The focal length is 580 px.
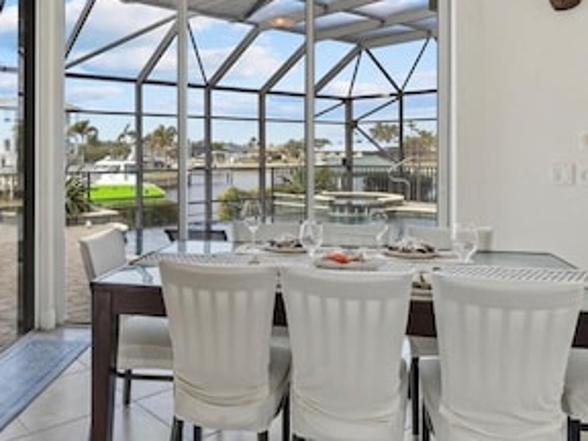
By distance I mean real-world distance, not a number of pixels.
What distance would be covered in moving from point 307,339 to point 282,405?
45cm

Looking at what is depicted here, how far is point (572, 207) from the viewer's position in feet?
11.8

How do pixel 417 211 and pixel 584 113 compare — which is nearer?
pixel 584 113

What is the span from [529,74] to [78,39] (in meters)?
3.11

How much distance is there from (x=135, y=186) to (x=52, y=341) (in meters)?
1.32

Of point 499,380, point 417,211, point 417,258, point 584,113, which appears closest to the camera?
point 499,380

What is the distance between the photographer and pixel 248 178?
4.42 m

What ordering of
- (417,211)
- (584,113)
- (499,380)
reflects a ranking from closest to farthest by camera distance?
(499,380), (584,113), (417,211)

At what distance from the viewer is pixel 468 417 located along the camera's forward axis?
6.69 ft

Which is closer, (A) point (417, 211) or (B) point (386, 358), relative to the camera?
(B) point (386, 358)

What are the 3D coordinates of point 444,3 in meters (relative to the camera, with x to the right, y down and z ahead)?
(1.00, -1.49, 3.97)

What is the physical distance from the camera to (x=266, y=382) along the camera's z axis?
2177 mm

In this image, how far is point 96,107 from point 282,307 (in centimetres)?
269

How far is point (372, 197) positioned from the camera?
435cm

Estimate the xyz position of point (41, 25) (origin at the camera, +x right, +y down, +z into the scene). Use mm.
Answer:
(-1820, -1406, 3890)

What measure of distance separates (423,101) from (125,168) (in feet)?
7.48

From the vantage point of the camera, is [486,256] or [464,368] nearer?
[464,368]

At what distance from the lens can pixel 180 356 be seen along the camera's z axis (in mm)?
2166

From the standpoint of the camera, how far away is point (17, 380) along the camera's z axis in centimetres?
322

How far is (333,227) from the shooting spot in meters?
3.25

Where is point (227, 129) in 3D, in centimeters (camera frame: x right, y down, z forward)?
(-52, -70, 432)

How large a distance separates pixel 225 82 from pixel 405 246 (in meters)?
2.11

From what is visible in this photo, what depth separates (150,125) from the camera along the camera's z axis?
14.0 ft
